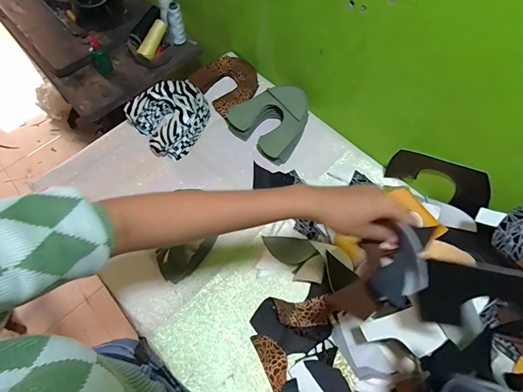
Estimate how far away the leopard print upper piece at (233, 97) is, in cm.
85.8
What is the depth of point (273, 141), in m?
0.753
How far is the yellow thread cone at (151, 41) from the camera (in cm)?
90.6
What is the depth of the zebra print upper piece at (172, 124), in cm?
79.5
